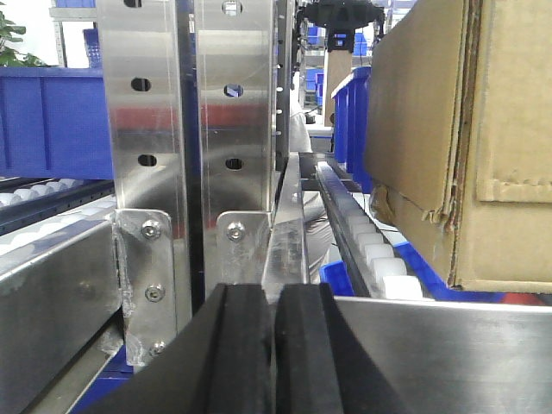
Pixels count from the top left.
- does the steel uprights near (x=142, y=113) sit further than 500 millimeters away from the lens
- no
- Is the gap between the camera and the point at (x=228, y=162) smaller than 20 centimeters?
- no
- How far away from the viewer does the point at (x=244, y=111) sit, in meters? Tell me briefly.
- The distance from the camera to the point at (x=244, y=111) is 0.273 meters.
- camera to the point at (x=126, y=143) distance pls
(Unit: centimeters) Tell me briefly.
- In camera coordinates, the point at (x=126, y=143) has a depth of 27.7 centimeters.
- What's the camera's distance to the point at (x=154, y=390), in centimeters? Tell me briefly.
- In camera coordinates, the point at (x=154, y=390) has a depth of 6.9 centimeters.
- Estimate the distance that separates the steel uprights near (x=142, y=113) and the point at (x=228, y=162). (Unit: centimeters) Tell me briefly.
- The distance separating the steel uprights near (x=142, y=113) and the point at (x=228, y=162) is roughly 6.2 centimeters.
